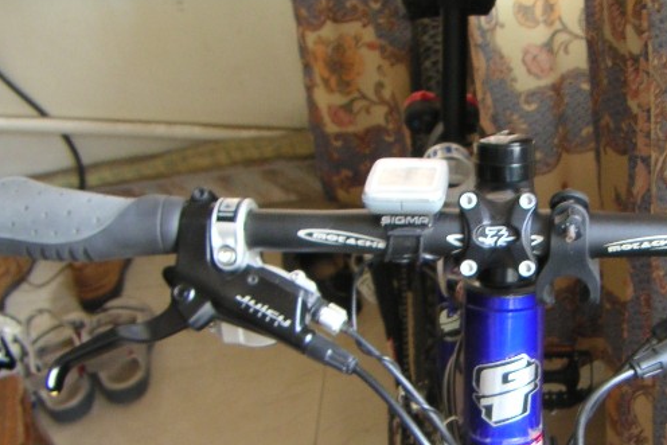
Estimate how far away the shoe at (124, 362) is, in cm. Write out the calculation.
Edges: (123, 299), (117, 404)
Physical size across the view ≈ 18.6 cm
Size in the image = sqrt((123 - 117)^2 + (404 - 299)^2) = 105 px
Focal length ≈ 1150 px
Depth = focal length * physical size / size in the image = 1150 * 18.6 / 105 = 203.7 cm
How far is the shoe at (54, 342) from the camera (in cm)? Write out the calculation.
Edges: (48, 309), (63, 424)
Physical size across the view ≈ 20.4 cm
Size in the image = sqrt((63 - 48)^2 + (424 - 309)^2) = 116 px
Depth = focal length * physical size / size in the image = 1150 * 20.4 / 116 = 202.2 cm
